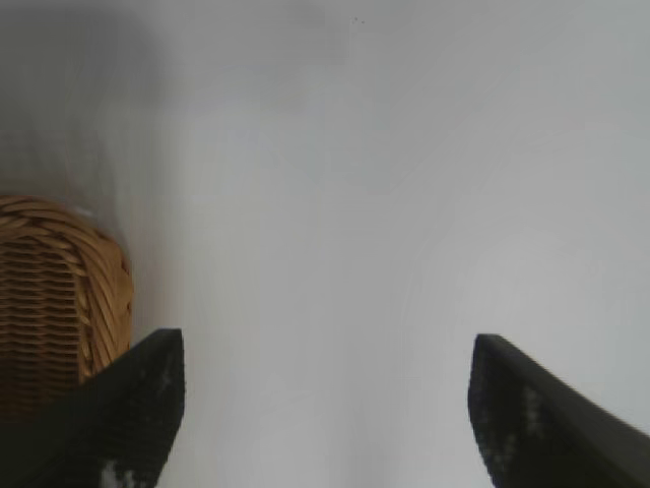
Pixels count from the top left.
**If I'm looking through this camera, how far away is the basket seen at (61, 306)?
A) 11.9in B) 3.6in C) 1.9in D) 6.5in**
A) 11.9in

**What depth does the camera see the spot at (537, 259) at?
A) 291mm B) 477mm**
A) 291mm

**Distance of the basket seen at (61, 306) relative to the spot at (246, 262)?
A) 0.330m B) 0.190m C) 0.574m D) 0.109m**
D) 0.109m

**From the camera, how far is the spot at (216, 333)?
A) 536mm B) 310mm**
B) 310mm

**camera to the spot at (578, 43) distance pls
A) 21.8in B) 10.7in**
B) 10.7in

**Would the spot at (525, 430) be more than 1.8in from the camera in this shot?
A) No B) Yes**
B) Yes

